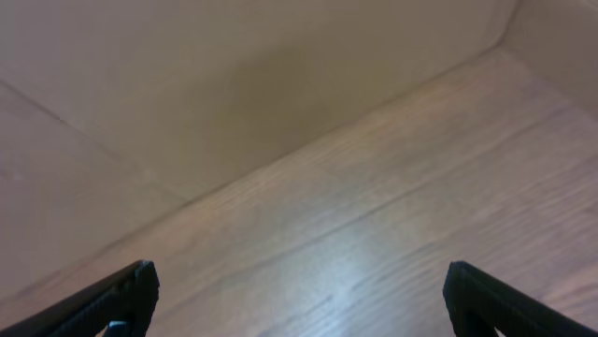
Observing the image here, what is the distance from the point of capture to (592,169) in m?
0.443

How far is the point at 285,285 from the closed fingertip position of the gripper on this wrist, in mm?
403

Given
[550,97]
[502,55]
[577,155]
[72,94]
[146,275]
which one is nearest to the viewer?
[146,275]

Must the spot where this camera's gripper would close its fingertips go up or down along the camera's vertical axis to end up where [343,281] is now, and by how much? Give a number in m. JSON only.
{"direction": "down", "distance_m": 0.135}

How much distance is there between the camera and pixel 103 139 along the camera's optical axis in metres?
0.379

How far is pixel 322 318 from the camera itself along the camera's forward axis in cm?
43.6

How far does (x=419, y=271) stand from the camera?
0.435 meters

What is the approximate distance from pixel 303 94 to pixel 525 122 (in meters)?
0.373

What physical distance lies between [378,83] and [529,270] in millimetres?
352

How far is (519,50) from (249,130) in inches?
19.52

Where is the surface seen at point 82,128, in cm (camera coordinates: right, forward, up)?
(-25.4, 35.7, 4.6)

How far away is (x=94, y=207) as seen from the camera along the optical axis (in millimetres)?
469

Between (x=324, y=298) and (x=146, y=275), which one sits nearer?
(x=146, y=275)

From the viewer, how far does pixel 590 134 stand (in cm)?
46.7

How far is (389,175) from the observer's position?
0.511 m

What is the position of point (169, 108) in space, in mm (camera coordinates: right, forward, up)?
(-162, 386, 76)

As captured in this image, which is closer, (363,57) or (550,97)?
(363,57)

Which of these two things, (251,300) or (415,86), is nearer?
(251,300)

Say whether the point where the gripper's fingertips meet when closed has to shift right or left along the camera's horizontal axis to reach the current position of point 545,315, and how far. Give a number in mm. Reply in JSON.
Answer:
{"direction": "right", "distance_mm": 51}

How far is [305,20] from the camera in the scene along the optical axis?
0.368m

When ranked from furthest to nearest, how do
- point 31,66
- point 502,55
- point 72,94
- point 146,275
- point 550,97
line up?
point 502,55 > point 550,97 > point 72,94 > point 31,66 > point 146,275

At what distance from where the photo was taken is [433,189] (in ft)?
1.586

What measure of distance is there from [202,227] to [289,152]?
211 mm

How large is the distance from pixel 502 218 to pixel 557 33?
0.293 metres

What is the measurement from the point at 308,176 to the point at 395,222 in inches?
6.55

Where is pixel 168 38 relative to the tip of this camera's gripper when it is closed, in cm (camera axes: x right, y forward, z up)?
(-13.4, 22.2, 17.0)

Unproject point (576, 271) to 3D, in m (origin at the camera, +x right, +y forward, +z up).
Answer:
(0.367, 0.393, -0.135)
